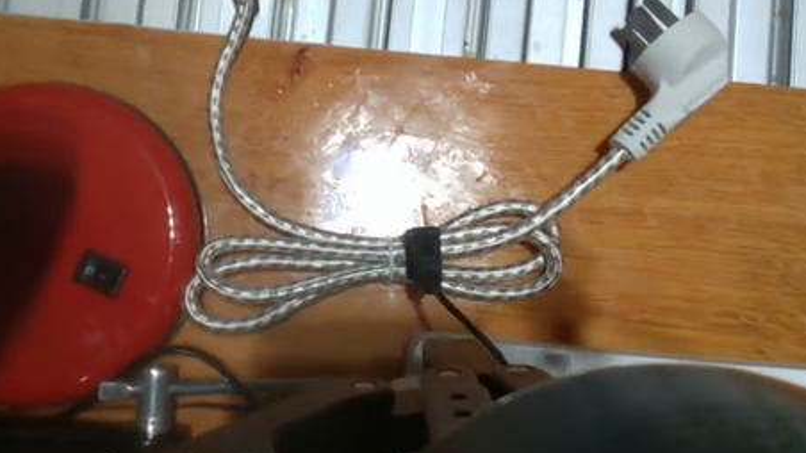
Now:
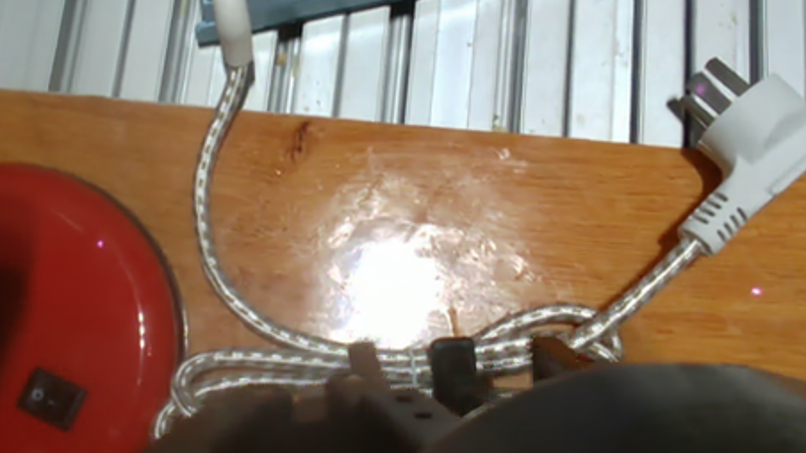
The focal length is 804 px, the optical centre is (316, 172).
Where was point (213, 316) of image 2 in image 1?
[227, 210]
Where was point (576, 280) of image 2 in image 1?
[526, 182]
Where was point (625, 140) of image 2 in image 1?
[573, 64]
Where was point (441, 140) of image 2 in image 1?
[418, 64]
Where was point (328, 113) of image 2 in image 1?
[323, 40]
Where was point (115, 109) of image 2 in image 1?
[138, 35]
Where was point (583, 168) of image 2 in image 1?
[536, 88]
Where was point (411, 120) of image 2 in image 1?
[393, 46]
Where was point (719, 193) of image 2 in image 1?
[644, 111]
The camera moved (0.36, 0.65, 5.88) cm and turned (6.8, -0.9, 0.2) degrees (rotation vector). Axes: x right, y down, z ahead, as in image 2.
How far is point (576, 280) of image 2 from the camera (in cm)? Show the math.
Match in image 1: (526, 182)
Lens distortion: small
Corrected for the turn = (526, 182) rotated by (-6.8, 0.9, -0.2) degrees = (542, 278)
Disparity in x = 542 - 576 = -34 px
Pixels from centre = 542 - 316 = 226 px
Depth = (focal length × move right - pixels from centre × move ahead) / disparity = (804 × 0.36 - 226 × 5.88) / (-34) = (289.44 - 1328.88) / (-34) = -1039.44 / (-34) = 30.6 cm
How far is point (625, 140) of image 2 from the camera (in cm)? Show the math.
Match in image 1: (573, 64)
Lens distortion: small
Corrected for the turn = (573, 64) rotated by (-6.8, 0.9, -0.2) degrees = (584, 159)
Disparity in x = 584 - 625 = -41 px
Pixels from centre = 584 - 316 = 268 px
Depth = (focal length × move right - pixels from centre × move ahead) / disparity = (804 × 0.36 - 268 × 5.88) / (-41) = (289.44 - 1575.84) / (-41) = -1286.4 / (-41) = 31.4 cm
